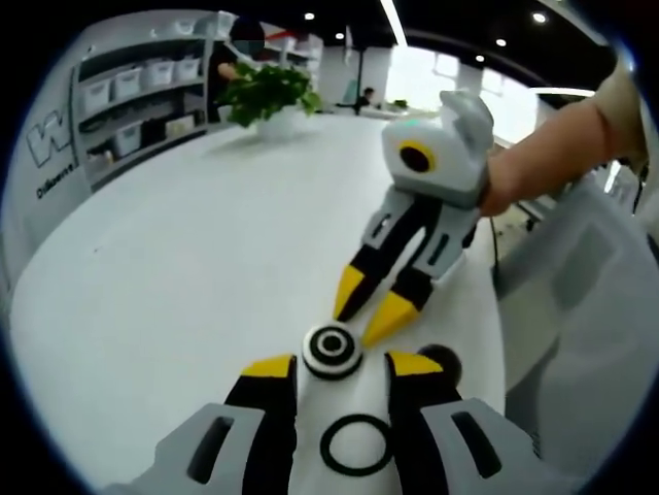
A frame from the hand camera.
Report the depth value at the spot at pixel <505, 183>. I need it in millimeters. 165 mm
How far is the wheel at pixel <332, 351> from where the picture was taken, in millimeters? 137 mm
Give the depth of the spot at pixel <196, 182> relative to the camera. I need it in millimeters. 394 mm
